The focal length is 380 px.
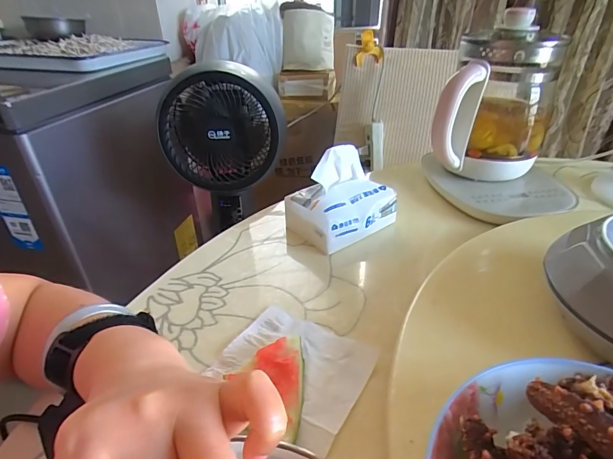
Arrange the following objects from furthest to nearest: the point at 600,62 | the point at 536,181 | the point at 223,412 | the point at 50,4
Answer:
the point at 50,4, the point at 600,62, the point at 536,181, the point at 223,412

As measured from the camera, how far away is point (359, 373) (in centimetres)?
32.6

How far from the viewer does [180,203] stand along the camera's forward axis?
1.202 m

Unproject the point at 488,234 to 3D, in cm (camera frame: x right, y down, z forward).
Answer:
(21.7, 0.6, 44.2)

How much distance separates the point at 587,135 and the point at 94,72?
138.1cm

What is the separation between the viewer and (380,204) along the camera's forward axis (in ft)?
1.640

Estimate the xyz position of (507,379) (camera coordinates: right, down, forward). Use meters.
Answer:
(0.132, 0.099, 0.241)

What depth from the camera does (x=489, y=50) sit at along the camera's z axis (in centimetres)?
50.3

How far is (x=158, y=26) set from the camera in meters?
1.104

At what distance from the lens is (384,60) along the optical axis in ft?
3.043

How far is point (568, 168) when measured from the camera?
2.273 feet

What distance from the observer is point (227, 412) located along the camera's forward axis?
6.07 inches

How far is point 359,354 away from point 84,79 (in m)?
0.804

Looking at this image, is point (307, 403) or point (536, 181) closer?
point (307, 403)

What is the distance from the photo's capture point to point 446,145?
22.04 inches

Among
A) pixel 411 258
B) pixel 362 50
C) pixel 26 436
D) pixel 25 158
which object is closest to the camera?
pixel 26 436

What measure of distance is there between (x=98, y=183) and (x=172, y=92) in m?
0.529

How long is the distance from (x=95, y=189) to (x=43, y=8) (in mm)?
724

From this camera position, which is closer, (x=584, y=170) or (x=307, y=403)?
(x=307, y=403)

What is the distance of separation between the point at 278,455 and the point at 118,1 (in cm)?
135.6

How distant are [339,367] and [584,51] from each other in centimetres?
124.9

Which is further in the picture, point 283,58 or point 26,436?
point 283,58

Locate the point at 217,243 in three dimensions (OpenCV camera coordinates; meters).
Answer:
(-0.119, 0.019, 0.507)
